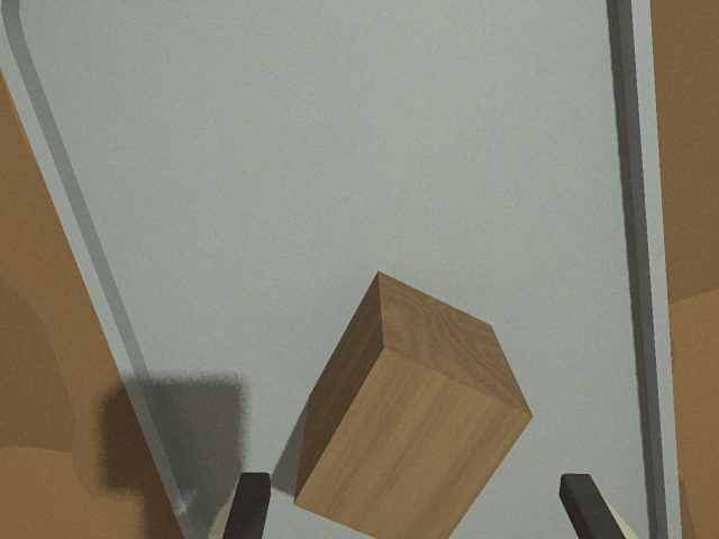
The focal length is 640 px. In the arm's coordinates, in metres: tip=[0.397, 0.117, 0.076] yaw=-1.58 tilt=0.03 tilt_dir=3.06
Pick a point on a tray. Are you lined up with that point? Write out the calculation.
Tray: at (345, 175)
Spot straight below the gripper: (410, 446)
Offset right in the image ≈ -0.020 m
Offset up in the image ≈ 0.065 m
Image right, in the arm's axes = (cos(yaw), sin(yaw)) = (cos(-1.58), sin(-1.58)) = (-0.009, -1.000)
Image up, in the arm's axes = (-sin(yaw), cos(yaw)) = (1.000, -0.009)
Move = offset right * image right + offset up * image up = -0.020 * (-0.009, -1.000) + 0.065 * (1.000, -0.009) = (0.065, 0.019) m
New position = tip + move = (0.397, 0.117) + (0.065, 0.019) = (0.462, 0.136) m
Distance to move = sqrt(0.065^2 + 0.019^2) = 0.068 m
Lined up (within 0.02 m)? 0.068 >= 0.02, so no
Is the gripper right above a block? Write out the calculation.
Block: at (408, 417)
Spot straight below the gripper: (410, 446)
Offset right in the image ≈ -0.001 m
Offset up in the image ≈ 0.010 m
Image right, in the arm's axes = (cos(yaw), sin(yaw)) = (cos(-1.58), sin(-1.58)) = (-0.009, -1.000)
Image up, in the arm's axes = (-sin(yaw), cos(yaw)) = (1.000, -0.009)
Move = offset right * image right + offset up * image up = -0.001 * (-0.009, -1.000) + 0.010 * (1.000, -0.009) = (0.010, 0.001) m
New position = tip + move = (0.397, 0.117) + (0.010, 0.001) = (0.407, 0.118) m
Distance to move = sqrt(0.010^2 + 0.001^2) = 0.010 m
Lined up (within 0.02 m)? 0.010 < 0.02, so yes
